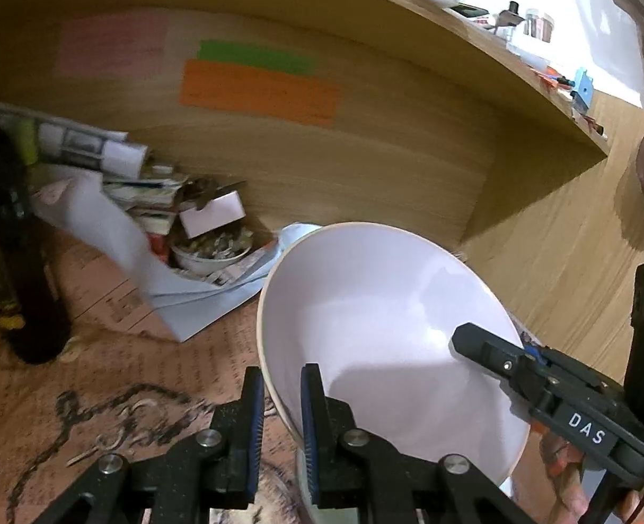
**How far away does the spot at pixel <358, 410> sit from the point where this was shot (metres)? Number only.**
0.159

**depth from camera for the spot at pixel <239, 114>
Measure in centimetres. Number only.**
37.9

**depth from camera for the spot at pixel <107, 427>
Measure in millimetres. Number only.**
186

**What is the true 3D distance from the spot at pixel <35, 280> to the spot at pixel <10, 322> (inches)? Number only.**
1.8

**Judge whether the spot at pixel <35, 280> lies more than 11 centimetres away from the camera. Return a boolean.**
True

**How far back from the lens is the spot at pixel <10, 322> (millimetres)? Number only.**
175

